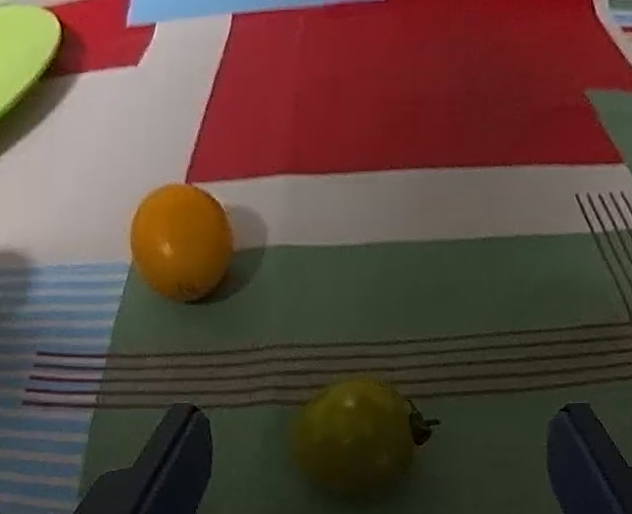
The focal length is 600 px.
Q1. Is pixel 525,3 less than 7 inches away from where the picture was taken?
A1. no

Q2. I want to know how far pixel 529,59 is from the camera. [inches] Round it. Number only.
A2. 11

Q3. Pixel 66,206 vs pixel 239,48, which is nearer the lens?
A3. pixel 66,206

Q4. Say which is more distant from the camera: pixel 275,197 or pixel 518,393.
A4. pixel 275,197

Q5. depth of pixel 475,307
[inches] Round it. Number only.
A5. 7

Q6. Estimate the distance that separates pixel 239,48 and pixel 525,3. [inches] Round it. Number only.
A6. 6

Q7. distance from pixel 66,206 to pixel 475,307 in inches? Round it. Number only.
A7. 6

